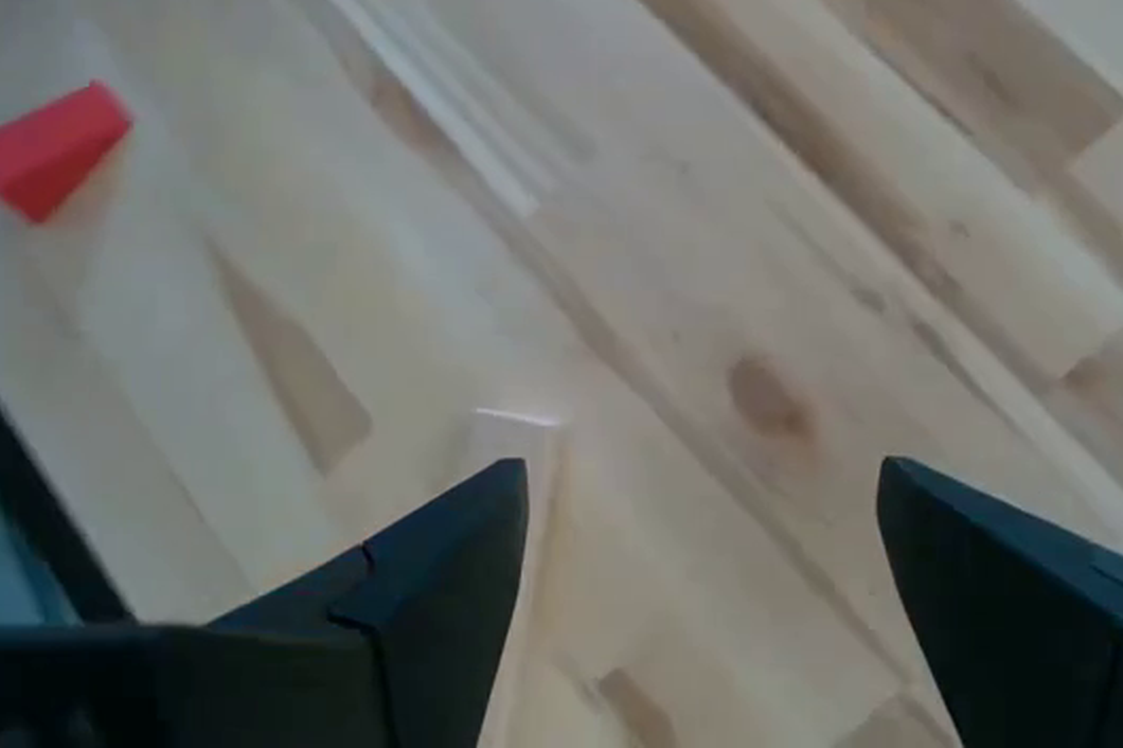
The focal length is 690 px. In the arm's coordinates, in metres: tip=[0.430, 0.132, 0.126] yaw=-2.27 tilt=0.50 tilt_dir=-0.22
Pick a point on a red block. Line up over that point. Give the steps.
Red block: at (34, 155)
Going straight down, the gripper lands at: (770, 453)
Gap right in the picture ≈ -0.302 m
Gap up in the picture ≈ 0.123 m
Picture right, in the arm's axes = (cos(yaw), sin(yaw)) = (cos(-2.27), sin(-2.27)) = (-0.644, -0.765)
Picture up, in the arm's axes = (-sin(yaw), cos(yaw)) = (0.765, -0.644)
Move = gap right × picture right + gap up × picture up = -0.302 × (-0.644, -0.765) + 0.123 × (0.765, -0.644) = (0.289, 0.152) m
New position = tip + move = (0.430, 0.132) + (0.289, 0.152) = (0.719, 0.284) m
Length of the move = √(0.289² + 0.152²) = 0.327 m
Lined up already (within 0.02 m)? 0.327 ≥ 0.02, so no
